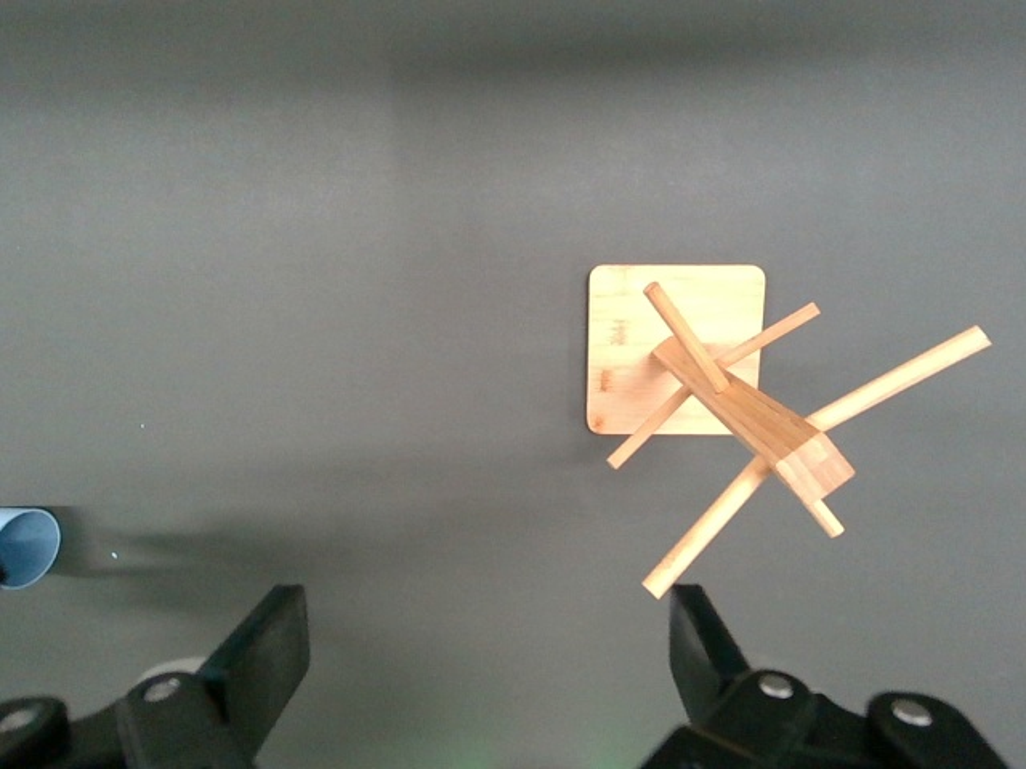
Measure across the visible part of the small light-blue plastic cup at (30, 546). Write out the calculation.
Physical size ≈ 7.7 cm
Opposite edges: (30, 508), (30, 585)
Apparent size = 585 − 508 = 77 px
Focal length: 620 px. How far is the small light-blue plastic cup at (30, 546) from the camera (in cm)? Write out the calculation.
Distance = focal length × physical size / apparent size = 620 × 7.7 / 77 = 62.0 cm
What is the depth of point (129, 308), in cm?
60.9
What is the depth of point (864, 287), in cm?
57.4
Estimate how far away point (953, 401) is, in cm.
59.1
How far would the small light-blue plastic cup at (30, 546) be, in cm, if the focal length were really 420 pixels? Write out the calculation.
Distance = focal length × physical size / apparent size = 420 × 7.7 / 77 = 42.0 cm
